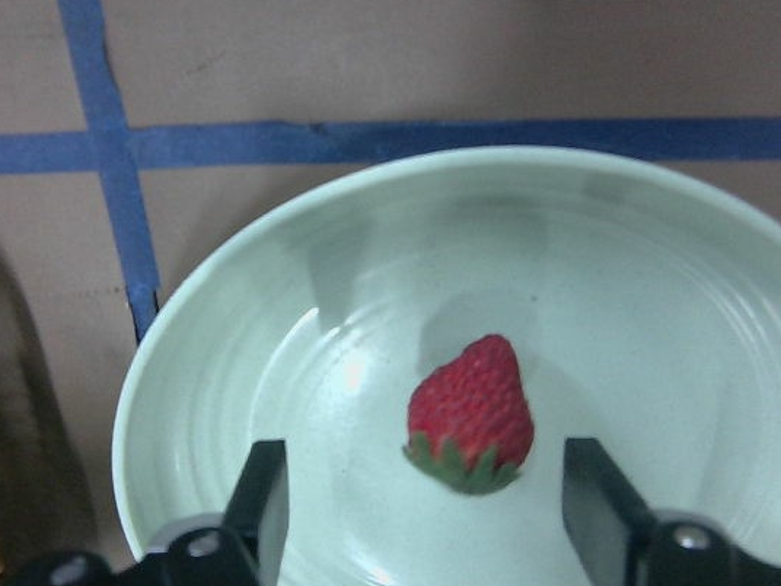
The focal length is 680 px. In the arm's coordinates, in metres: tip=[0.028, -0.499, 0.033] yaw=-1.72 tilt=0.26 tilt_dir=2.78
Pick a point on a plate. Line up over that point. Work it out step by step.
Plate: at (665, 315)
Going straight down, the gripper lands at: (427, 431)
Gap right in the picture: about 0.056 m
Gap up in the picture: about 0.029 m
Picture right, in the arm's axes = (cos(yaw), sin(yaw)) = (cos(-1.72), sin(-1.72)) = (-0.149, -0.989)
Picture up, in the arm's axes = (-sin(yaw), cos(yaw)) = (0.989, -0.149)
Move = gap right * picture right + gap up * picture up = 0.056 * (-0.149, -0.989) + 0.029 * (0.989, -0.149) = (0.020, -0.060) m
Goal = tip + move = (0.028, -0.499) + (0.020, -0.060) = (0.048, -0.559) m
Distance to move = sqrt(0.020^2 + (-0.060)^2) = 0.063 m
Lined up before moving (within 0.02 m)? 0.063 >= 0.02, so no
